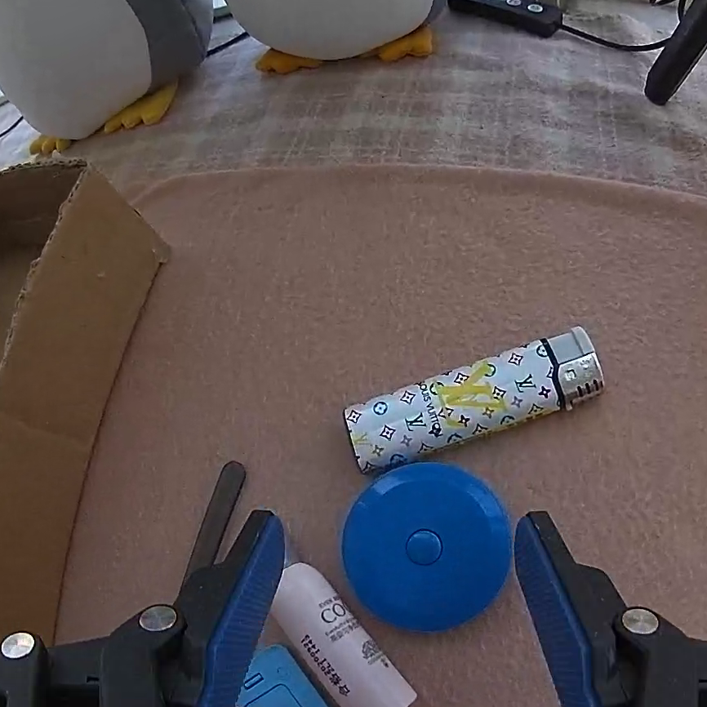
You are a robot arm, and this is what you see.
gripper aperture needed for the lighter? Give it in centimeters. 2.2 centimetres
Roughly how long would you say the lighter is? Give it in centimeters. 8.0 centimetres
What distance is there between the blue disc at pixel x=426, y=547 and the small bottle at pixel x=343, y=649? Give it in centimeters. 3.7 centimetres
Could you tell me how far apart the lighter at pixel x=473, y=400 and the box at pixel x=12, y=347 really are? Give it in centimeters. 15.4 centimetres
